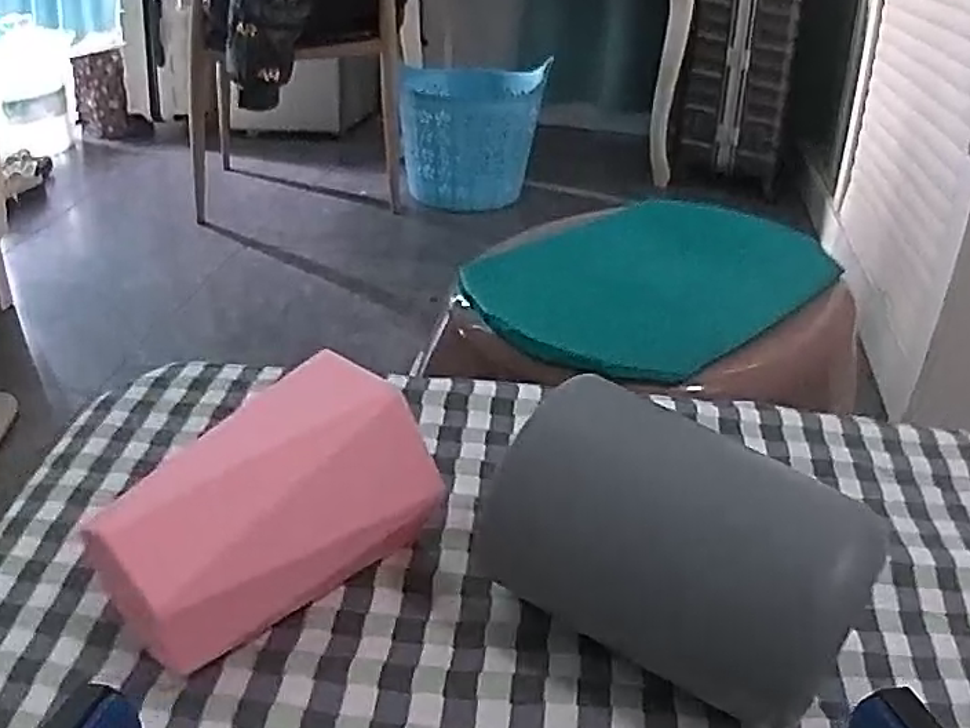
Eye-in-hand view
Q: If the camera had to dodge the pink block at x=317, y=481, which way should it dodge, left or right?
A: right
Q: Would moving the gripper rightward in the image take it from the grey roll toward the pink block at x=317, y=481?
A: no
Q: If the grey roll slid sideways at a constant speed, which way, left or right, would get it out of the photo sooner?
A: right
